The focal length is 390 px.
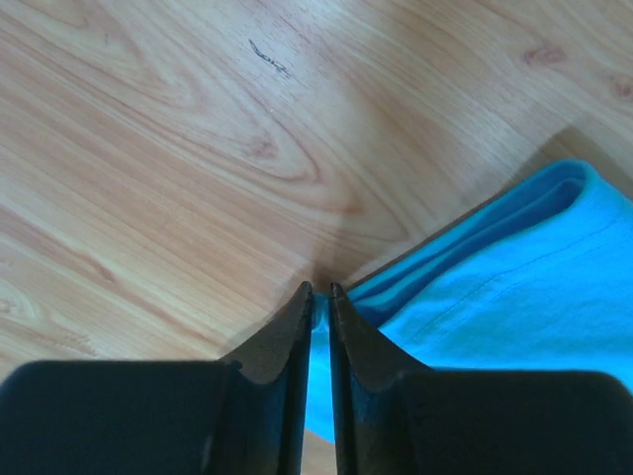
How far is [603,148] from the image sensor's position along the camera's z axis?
0.099 meters

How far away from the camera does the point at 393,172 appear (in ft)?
0.381

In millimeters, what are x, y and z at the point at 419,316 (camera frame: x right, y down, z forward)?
(36, 28, 142)

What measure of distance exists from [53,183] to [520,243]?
16.8cm

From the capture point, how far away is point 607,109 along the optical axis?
92 mm

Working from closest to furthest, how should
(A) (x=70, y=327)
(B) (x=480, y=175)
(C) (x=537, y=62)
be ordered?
(C) (x=537, y=62)
(B) (x=480, y=175)
(A) (x=70, y=327)

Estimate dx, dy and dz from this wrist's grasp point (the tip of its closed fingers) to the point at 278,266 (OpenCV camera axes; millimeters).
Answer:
(-17, -10, 5)

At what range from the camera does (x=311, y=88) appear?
104mm

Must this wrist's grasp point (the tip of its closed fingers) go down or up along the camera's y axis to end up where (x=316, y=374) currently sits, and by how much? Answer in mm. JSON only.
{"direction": "down", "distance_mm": 45}

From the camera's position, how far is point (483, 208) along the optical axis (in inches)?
4.59

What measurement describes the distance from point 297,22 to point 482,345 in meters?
0.122

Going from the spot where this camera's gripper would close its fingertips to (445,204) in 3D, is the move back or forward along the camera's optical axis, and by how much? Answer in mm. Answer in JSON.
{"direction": "back", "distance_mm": 29}

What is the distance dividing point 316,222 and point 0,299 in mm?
209

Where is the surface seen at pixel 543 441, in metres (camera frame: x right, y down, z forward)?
(0.017, 0.015, 0.029)

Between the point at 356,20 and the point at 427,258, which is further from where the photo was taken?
the point at 427,258

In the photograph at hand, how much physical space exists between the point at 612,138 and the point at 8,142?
0.194 metres

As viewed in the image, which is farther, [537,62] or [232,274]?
[232,274]

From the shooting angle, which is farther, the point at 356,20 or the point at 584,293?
the point at 584,293

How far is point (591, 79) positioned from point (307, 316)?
9.9cm

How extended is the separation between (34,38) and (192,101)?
0.159 feet

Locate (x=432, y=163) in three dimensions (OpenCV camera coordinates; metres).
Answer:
(0.032, -0.022, 0.112)

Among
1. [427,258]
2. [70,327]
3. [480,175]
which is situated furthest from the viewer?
[70,327]

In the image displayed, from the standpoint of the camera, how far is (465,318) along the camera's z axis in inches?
5.34

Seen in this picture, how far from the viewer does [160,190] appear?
140mm

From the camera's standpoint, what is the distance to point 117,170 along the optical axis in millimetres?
138

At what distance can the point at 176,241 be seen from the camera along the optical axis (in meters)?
0.157

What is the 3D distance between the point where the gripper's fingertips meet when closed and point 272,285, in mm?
24
